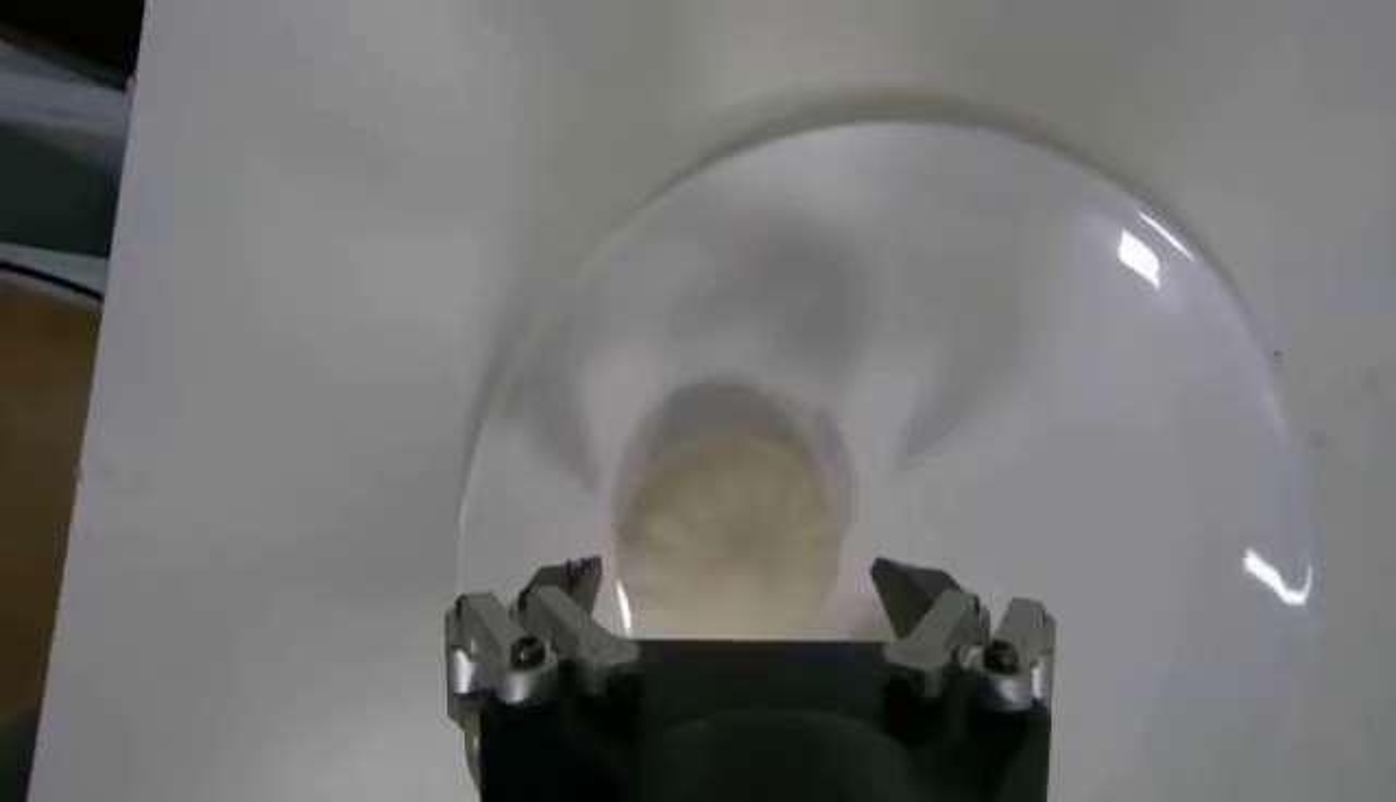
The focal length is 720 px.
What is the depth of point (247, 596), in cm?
25.3
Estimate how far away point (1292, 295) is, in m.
0.291
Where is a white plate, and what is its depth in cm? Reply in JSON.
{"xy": [991, 332], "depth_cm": 27.7}
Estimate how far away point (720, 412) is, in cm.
26.7
